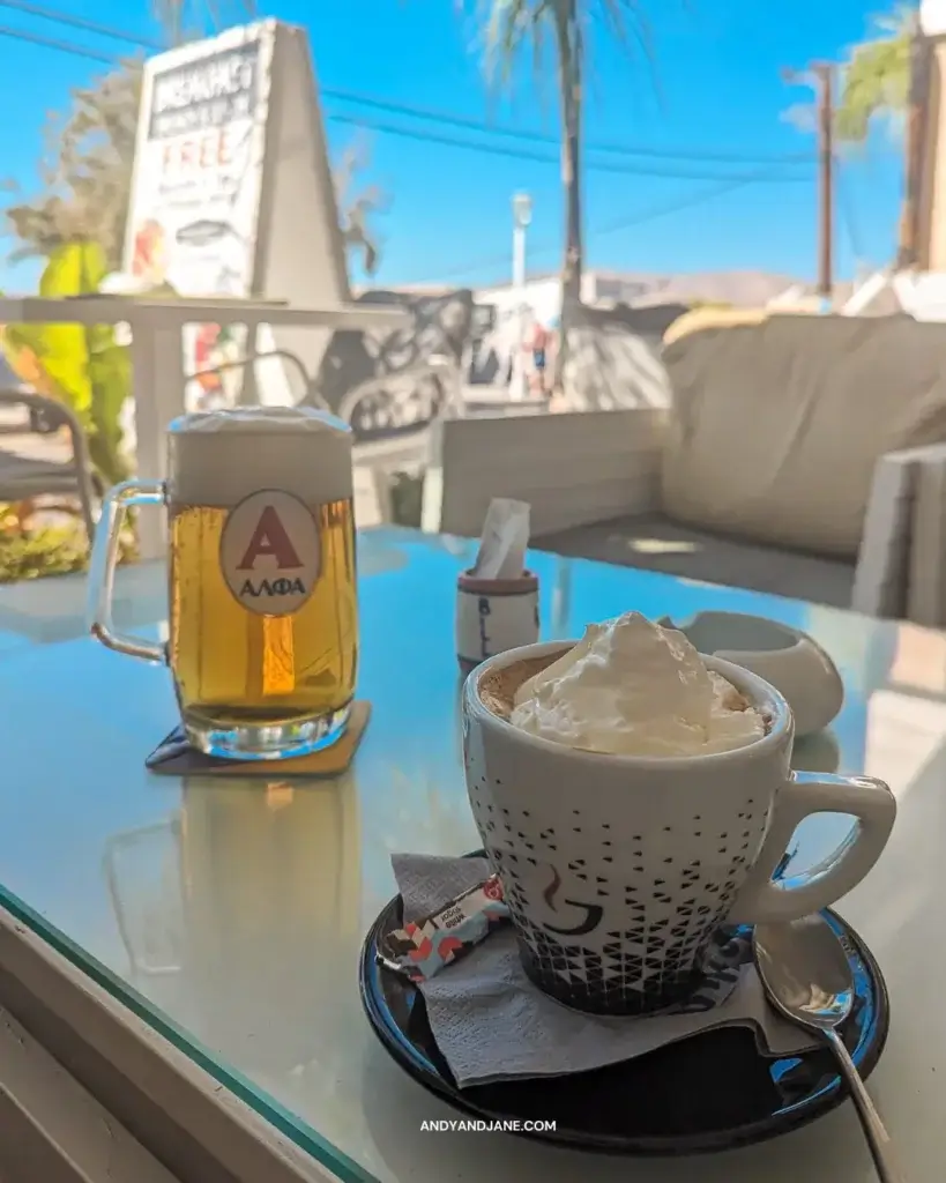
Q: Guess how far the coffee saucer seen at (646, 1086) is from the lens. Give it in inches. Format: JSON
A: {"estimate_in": 18.2}
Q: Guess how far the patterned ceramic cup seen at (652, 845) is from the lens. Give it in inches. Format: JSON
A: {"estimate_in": 18.3}
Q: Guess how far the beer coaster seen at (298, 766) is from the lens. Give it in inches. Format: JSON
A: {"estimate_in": 26.9}
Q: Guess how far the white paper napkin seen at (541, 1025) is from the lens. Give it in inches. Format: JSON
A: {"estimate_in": 19.0}
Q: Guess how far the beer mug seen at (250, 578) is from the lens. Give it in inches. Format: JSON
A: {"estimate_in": 26.0}
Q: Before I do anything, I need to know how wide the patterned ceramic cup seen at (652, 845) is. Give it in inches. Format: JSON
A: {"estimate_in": 4.2}
